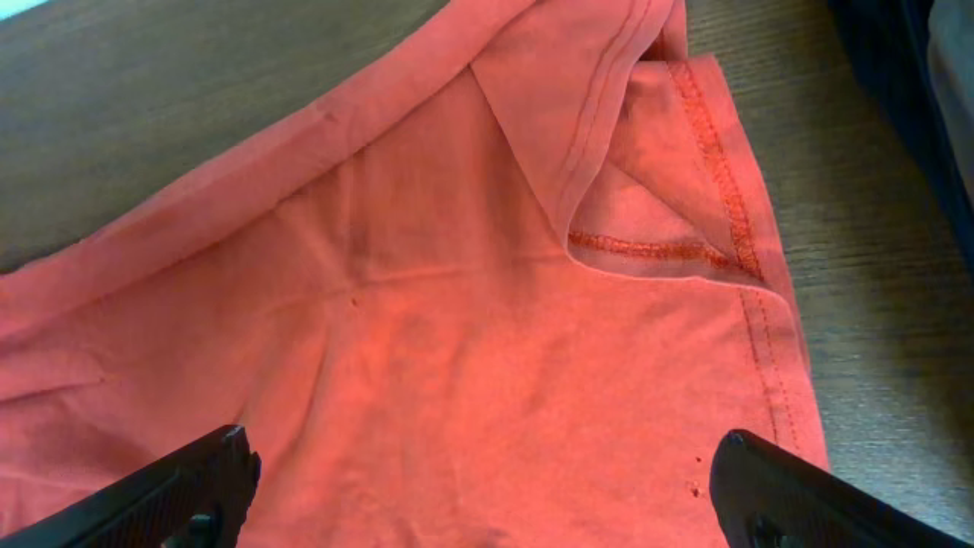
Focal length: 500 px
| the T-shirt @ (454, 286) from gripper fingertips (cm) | 11.5 |
